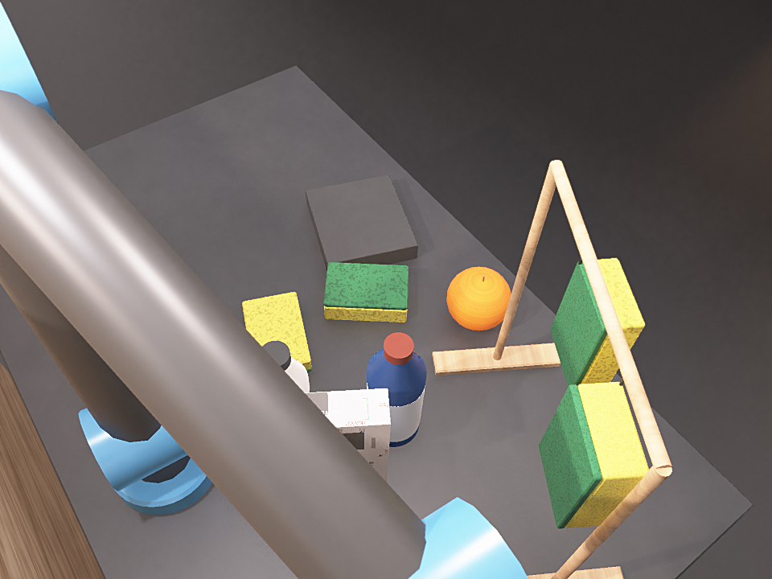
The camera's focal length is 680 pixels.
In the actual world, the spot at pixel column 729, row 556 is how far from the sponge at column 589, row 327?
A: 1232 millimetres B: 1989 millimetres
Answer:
A: 1232 millimetres
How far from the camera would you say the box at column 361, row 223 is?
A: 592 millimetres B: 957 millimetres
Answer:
B: 957 millimetres
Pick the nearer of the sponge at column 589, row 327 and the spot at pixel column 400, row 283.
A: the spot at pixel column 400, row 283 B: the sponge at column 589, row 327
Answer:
B: the sponge at column 589, row 327
